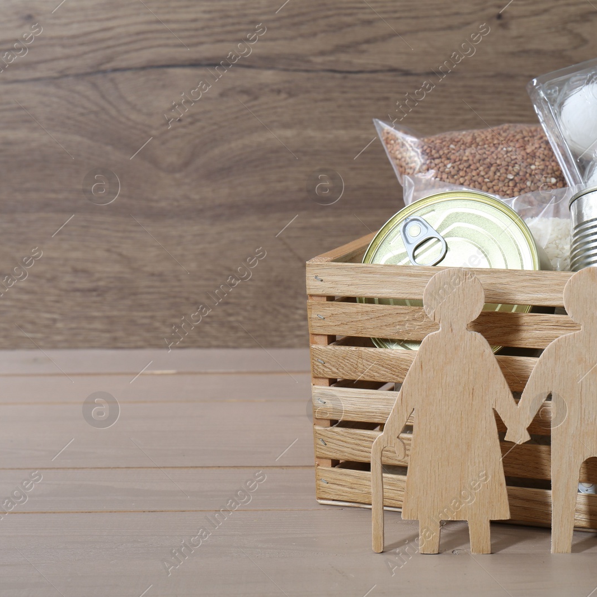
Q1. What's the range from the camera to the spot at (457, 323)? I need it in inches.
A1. 22.5 inches from the camera.

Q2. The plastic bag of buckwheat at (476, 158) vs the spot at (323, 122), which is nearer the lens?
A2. The plastic bag of buckwheat at (476, 158) is in front.

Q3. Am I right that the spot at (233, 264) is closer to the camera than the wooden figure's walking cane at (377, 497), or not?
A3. No

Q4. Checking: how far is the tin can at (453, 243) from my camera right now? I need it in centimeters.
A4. I'd say 64.4 centimeters.

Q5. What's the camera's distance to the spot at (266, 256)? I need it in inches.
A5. Its depth is about 37.8 inches.

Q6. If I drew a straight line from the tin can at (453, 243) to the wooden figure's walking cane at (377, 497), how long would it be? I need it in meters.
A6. Close to 0.164 meters.

